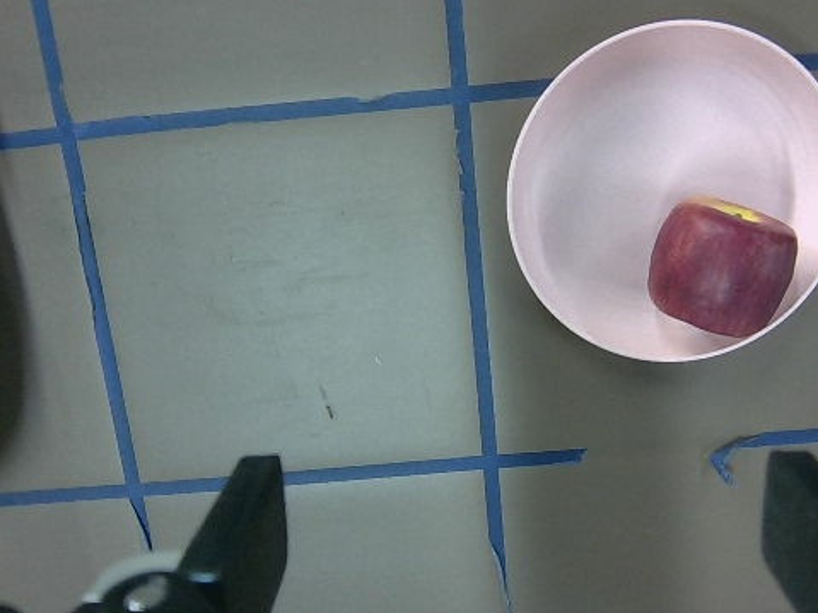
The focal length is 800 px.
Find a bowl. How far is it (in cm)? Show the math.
Position in the image: (683, 108)
Opposite edges: (678, 21), (678, 361)
Size in the image = 361 - 21 = 340 px
Actual size ≈ 19.7 cm
Distance = focal length · actual size / size in the image = 800 · 19.7 / 340 = 46.4 cm
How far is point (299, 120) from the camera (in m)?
0.475
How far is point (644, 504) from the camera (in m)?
0.531
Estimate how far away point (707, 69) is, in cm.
45.8
